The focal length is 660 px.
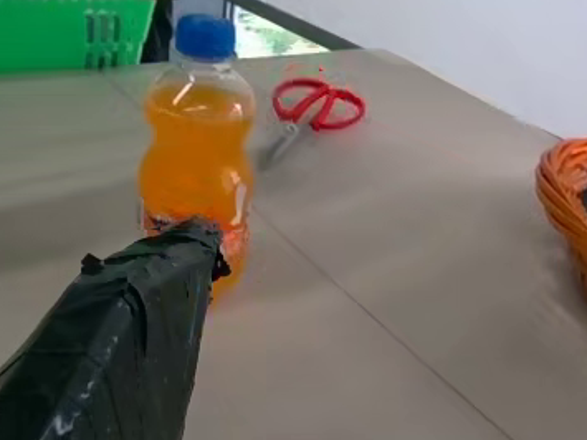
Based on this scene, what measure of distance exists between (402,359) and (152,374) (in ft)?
0.864

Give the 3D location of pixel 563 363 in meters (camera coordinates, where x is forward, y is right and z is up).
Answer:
(0.330, 0.142, -0.076)

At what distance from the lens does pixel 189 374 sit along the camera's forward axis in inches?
3.61

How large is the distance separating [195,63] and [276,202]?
0.161 m

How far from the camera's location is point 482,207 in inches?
18.25

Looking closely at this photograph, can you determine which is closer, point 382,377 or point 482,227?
point 382,377

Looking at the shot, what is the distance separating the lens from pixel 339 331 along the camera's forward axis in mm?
339

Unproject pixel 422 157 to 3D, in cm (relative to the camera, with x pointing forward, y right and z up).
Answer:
(52.7, 10.7, 5.1)

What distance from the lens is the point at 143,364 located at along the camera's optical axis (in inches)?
2.88

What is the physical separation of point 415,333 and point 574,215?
0.109 metres

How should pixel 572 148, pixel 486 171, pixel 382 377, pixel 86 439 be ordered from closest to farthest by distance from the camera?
1. pixel 86 439
2. pixel 382 377
3. pixel 572 148
4. pixel 486 171

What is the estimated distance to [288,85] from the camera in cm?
60.2

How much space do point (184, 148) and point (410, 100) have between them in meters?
0.390

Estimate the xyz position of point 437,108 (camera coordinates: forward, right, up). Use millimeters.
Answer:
(637, 145, 111)

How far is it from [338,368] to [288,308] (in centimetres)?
4.9

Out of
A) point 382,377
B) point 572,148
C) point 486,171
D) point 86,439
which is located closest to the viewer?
point 86,439

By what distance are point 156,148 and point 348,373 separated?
0.464ft

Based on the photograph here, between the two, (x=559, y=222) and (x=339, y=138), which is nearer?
(x=559, y=222)

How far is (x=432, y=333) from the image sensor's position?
0.343 meters

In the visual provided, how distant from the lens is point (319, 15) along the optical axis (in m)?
1.008

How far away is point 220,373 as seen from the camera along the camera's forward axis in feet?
1.007

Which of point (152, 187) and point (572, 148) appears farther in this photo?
point (572, 148)

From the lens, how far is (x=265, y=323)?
33.9 centimetres
